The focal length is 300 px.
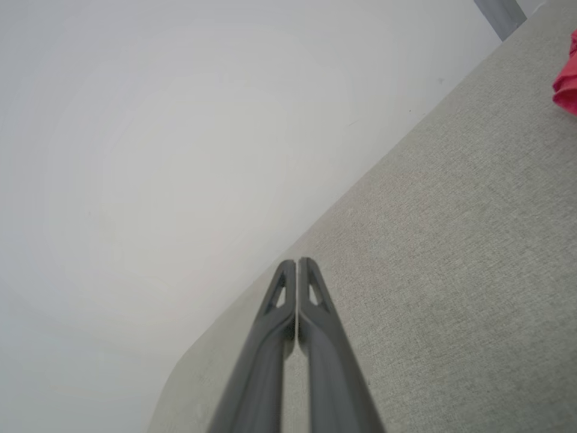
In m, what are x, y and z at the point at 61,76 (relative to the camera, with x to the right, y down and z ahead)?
(-0.304, -0.188, 0.387)

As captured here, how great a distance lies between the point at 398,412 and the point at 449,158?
0.21 m

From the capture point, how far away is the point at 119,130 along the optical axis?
0.42 m

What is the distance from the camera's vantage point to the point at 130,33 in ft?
1.26

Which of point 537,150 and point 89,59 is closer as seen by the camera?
point 537,150

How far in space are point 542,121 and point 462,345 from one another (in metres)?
0.17

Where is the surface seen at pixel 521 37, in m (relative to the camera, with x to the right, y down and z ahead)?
(0.238, -0.183, 0.290)

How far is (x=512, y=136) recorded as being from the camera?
0.22 meters

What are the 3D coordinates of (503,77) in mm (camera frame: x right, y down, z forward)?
(204, -131, 272)

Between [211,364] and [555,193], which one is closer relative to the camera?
[555,193]

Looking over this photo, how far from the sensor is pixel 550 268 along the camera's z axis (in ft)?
0.51

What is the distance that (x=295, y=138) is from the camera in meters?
0.47

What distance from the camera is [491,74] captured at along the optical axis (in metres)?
0.29

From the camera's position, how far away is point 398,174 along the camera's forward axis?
323 mm

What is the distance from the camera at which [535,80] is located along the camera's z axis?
233 millimetres

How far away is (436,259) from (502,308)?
5.7cm

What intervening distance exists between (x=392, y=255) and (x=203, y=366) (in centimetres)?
40.3

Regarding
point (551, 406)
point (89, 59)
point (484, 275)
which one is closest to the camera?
point (551, 406)

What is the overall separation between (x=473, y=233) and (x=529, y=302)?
59 mm

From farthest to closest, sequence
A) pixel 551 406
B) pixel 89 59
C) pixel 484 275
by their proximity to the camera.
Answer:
pixel 89 59 → pixel 484 275 → pixel 551 406

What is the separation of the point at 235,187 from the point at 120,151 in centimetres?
17.6

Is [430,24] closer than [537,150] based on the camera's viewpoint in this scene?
No

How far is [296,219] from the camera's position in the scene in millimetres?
525
